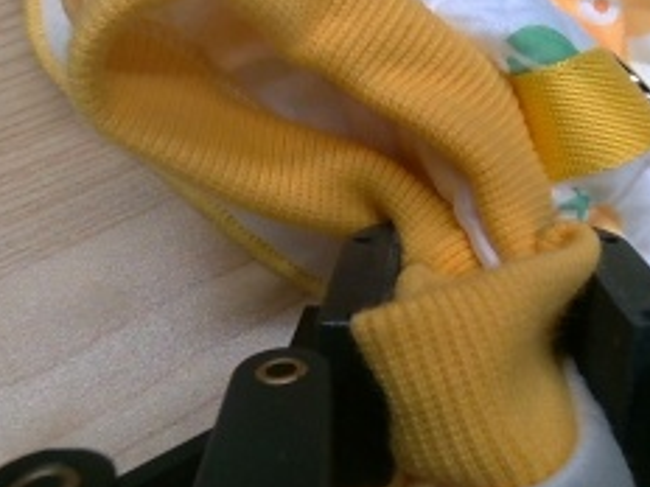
**Point (247, 267) is further than point (183, 166) by how much (m)?**
0.027

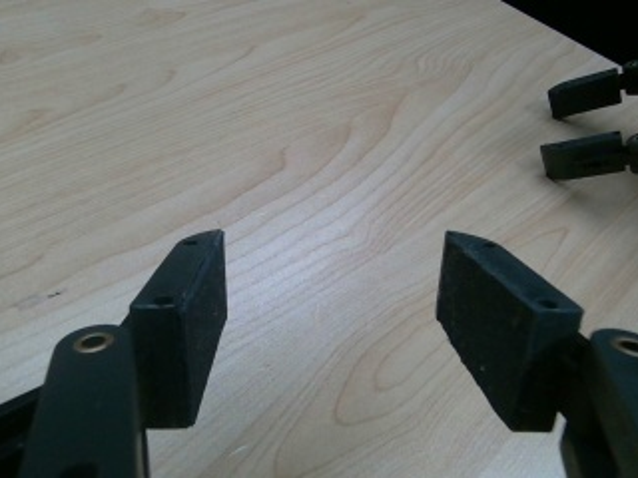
**Point (162, 82) is further than point (234, 385) by how much (m)?**
0.097

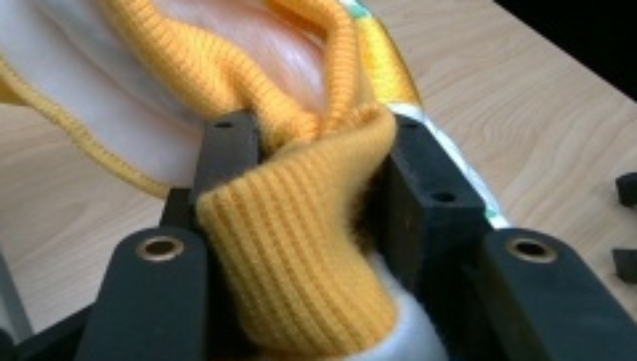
**Point (290, 107) is further than point (370, 314) by how much (m)?**
0.037

